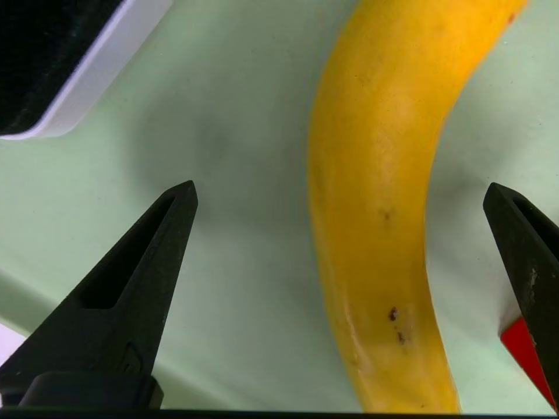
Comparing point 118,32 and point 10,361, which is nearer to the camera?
point 10,361

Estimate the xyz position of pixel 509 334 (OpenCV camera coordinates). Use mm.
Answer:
(94, 51, 146)

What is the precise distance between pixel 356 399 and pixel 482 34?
14.7 centimetres

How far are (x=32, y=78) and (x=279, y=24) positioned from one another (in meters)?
0.069

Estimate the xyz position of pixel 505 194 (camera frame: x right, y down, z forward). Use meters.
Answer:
(0.064, -0.004, 0.102)

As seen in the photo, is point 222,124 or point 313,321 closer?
point 222,124

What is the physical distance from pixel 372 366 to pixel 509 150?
8.7 cm

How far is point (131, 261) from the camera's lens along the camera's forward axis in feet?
0.295

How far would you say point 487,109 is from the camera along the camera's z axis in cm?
12.3

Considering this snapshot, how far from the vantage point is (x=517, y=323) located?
0.145 meters

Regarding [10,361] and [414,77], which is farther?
[414,77]

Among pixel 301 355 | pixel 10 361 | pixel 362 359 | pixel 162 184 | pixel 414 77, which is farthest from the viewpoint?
pixel 301 355

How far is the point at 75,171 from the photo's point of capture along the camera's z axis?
5.31 inches

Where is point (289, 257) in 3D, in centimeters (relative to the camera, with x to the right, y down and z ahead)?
(0.4, 1.8, 14.2)

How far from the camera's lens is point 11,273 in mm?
149

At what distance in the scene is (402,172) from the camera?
97 mm

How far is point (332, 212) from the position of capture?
0.334 feet

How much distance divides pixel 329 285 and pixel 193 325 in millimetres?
68

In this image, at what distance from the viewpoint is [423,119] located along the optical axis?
0.095 meters

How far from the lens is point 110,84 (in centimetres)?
12.5

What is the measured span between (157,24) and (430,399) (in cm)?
14.5

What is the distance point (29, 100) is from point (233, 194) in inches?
2.49

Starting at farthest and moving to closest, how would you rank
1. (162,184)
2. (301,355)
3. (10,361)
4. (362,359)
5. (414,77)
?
(301,355)
(162,184)
(362,359)
(414,77)
(10,361)
